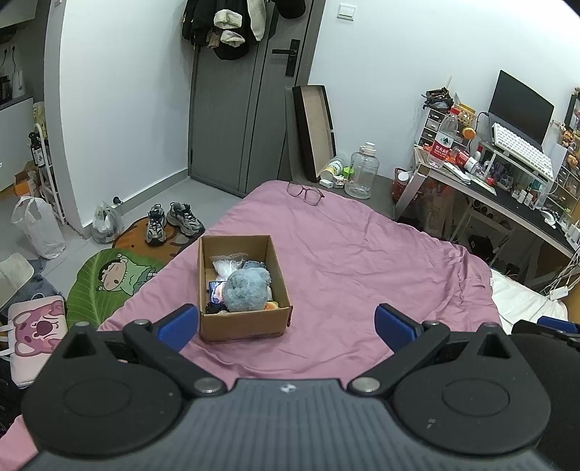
the leaf mat at (108, 283) or the pink bedsheet at (363, 271) in front: pink bedsheet
the brown cardboard box at (239, 322) vs the cluttered desk at (508, 188) farther: cluttered desk
depth at the point at (488, 313) (millimeters): 605
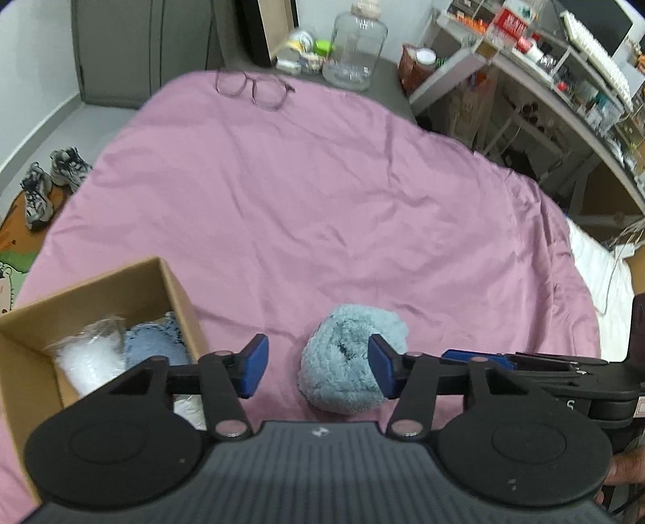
the point at (94, 205) or the point at (542, 127) in front: point at (94, 205)
the point at (216, 299) vs the point at (378, 165) farther: point at (378, 165)
depth at the point at (490, 269) (millimeters): 373
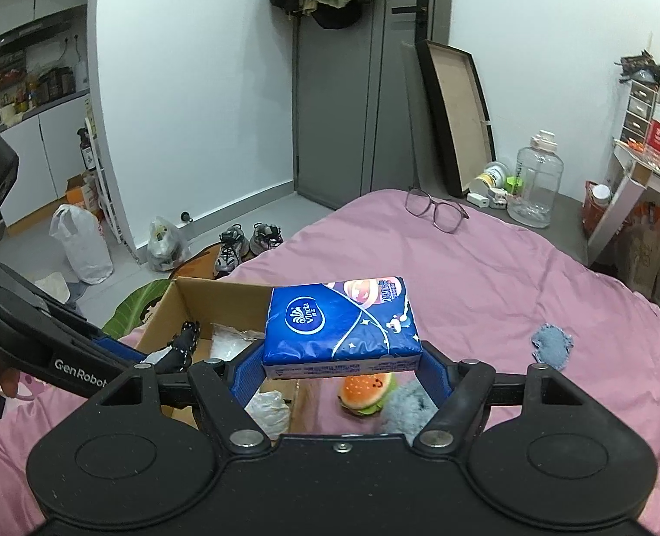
the burger plush at (365, 391) or the blue Vinda tissue pack at (342, 323) in front: blue Vinda tissue pack
the box at (229, 292) vs the point at (349, 117) farther: point at (349, 117)
depth at the point at (563, 242) (millimeters): 611
